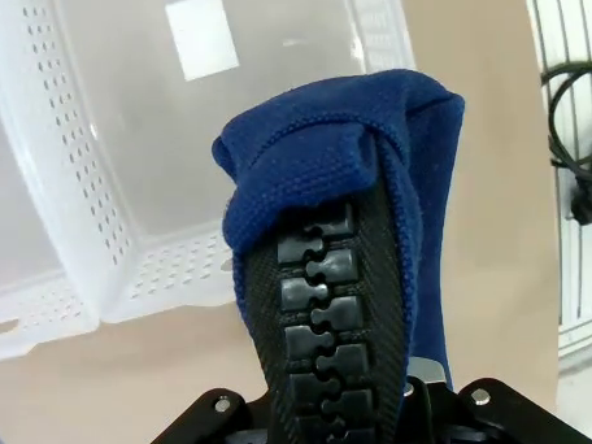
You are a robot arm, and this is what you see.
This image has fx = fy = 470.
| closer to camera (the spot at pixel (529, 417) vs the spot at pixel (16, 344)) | spot at pixel (529, 417) |
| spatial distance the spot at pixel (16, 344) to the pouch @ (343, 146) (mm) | 302 |
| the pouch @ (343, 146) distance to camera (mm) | 73 |
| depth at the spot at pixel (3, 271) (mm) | 334 |
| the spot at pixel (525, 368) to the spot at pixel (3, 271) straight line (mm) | 474 |
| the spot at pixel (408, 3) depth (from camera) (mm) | 275 |
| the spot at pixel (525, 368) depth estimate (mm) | 401 |
